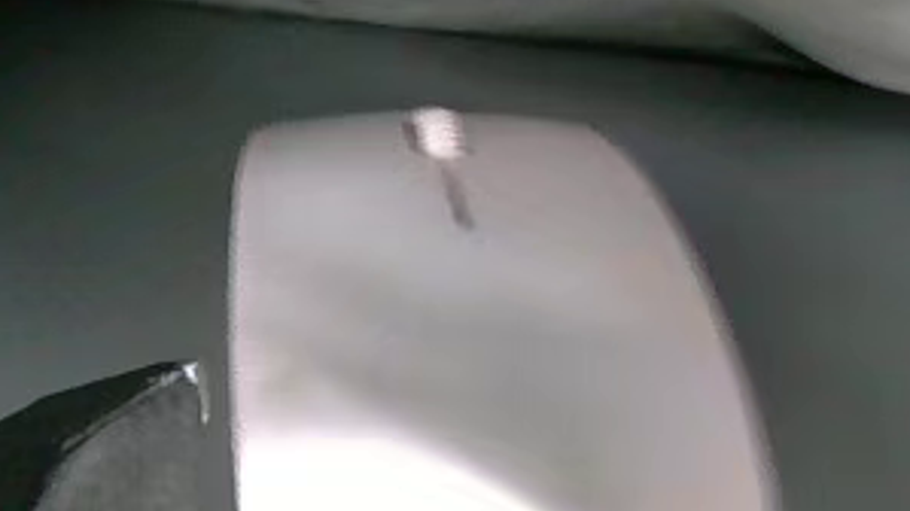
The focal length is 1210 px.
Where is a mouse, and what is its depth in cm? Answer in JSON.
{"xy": [485, 406], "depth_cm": 12.4}
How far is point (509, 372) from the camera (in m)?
0.127
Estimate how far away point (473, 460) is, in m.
0.119
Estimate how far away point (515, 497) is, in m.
0.117
